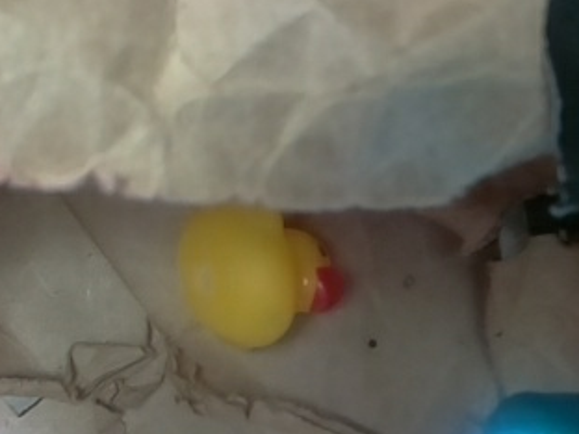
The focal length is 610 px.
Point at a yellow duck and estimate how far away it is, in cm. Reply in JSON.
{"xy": [249, 273], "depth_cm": 12.1}
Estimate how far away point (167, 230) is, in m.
0.145
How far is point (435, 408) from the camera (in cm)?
13.8
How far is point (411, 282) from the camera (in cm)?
14.3
